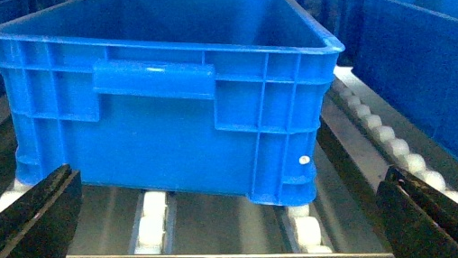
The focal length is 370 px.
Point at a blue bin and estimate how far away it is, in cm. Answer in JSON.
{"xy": [168, 87], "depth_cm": 29.8}
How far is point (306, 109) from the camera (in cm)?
31.8
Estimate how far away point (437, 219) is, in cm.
8.0
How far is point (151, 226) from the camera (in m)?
0.330
